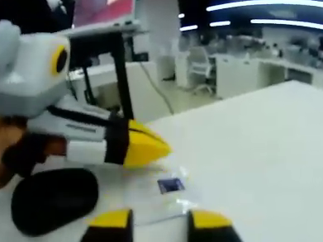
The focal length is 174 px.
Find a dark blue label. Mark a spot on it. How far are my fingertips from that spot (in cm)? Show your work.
Where the fingertips would meet: pixel (175, 205), depth ≈ 12.8 cm
Dark blue label: pixel (170, 186), depth ≈ 16.8 cm
Ahead = object depth - fingertip depth = 16.8 - 12.8 = 4.0 cm
Right of the fingertips ≈ -0.2 cm
Down from the fingertips ≈ -0.5 cm
Straight-line distance = √(ahead² + right² + down²) = √(4.0² + (-0.2)² + (-0.5)²) = 4.0 cm
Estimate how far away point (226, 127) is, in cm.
26.8
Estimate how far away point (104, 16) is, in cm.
33.1
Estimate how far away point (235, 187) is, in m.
0.15
